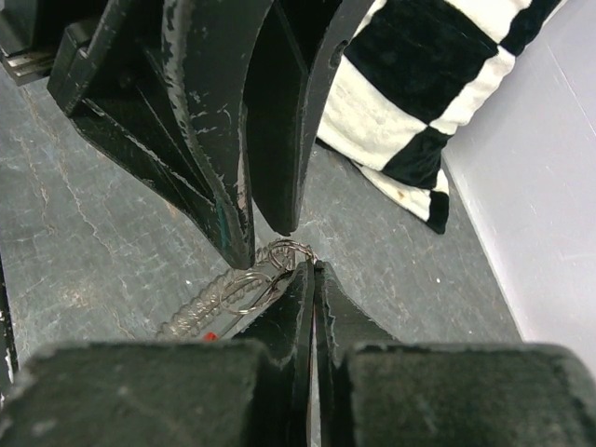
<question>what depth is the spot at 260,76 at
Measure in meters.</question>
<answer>Approx. 0.120 m.</answer>
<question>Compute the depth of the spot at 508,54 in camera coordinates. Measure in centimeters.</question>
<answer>Approx. 52.9 cm.</answer>
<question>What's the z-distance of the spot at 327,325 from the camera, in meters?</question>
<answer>Approx. 0.088 m.</answer>
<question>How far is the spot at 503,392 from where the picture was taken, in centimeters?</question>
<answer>Approx. 3.0 cm.</answer>
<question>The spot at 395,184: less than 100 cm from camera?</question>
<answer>Yes.</answer>
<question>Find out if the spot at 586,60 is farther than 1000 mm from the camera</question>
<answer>No.</answer>
